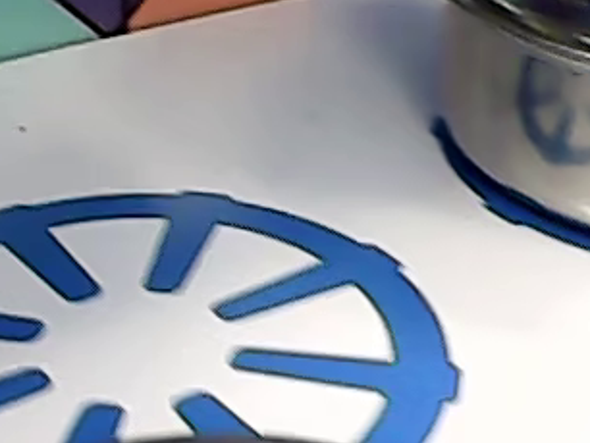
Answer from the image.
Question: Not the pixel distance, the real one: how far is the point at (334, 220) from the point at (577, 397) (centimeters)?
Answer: 7.4

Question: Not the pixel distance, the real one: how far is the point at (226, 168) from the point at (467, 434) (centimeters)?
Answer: 10.6

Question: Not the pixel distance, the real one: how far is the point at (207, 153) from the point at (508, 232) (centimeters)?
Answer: 7.4

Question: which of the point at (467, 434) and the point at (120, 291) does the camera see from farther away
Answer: point at (120, 291)

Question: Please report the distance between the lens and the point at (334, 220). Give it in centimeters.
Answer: 27.2

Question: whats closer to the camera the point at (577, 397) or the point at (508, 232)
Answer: point at (577, 397)

